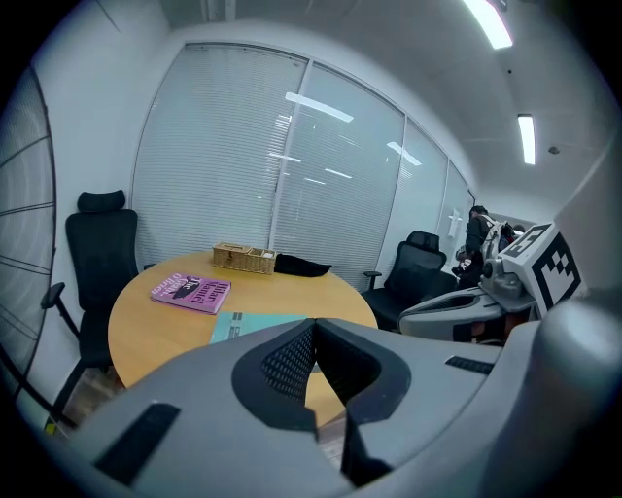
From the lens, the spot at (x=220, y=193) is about 32.0in away.
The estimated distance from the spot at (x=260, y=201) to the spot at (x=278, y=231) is 9.2in.
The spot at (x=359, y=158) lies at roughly 41.6in from the camera.
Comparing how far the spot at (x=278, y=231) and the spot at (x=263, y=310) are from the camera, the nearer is the spot at (x=263, y=310).
